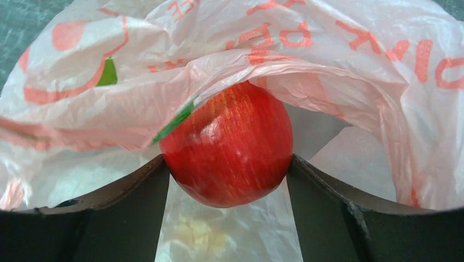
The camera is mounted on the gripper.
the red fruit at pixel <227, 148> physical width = 7 cm
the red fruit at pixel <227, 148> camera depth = 11 cm
